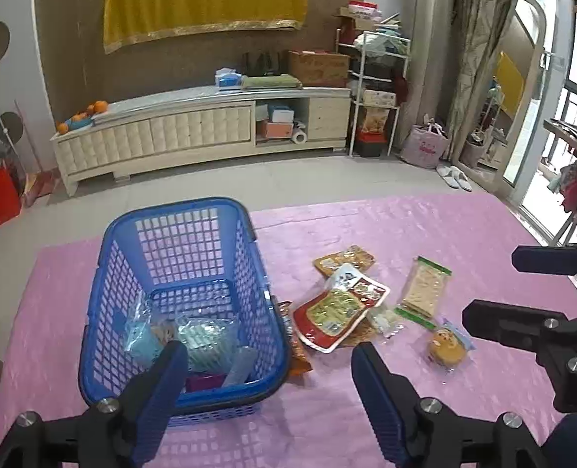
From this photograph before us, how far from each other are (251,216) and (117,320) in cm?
31.6

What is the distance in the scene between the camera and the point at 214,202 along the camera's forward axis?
14.38 inches

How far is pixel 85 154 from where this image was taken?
4.164 feet

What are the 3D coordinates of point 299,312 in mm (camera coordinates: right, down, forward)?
(14, 95, 356)

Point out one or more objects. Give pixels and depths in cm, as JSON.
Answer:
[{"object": "blue basket", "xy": [101, 280], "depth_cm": 25.8}]

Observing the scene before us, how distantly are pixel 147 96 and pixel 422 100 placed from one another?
1630mm

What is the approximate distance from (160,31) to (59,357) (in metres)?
1.624

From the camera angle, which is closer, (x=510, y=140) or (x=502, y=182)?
(x=510, y=140)

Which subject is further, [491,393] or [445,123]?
[445,123]

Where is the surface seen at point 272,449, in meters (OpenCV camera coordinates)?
(-0.012, 0.215, 0.248)

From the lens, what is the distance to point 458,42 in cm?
143.7

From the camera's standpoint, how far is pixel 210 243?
392mm

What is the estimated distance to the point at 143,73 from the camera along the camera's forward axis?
1.419 metres

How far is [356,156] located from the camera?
1792mm

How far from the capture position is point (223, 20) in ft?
4.365

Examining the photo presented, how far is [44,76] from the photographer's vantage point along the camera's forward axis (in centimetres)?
115.4

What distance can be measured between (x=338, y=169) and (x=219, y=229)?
4.461 ft

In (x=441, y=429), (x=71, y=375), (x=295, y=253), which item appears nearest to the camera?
(x=441, y=429)
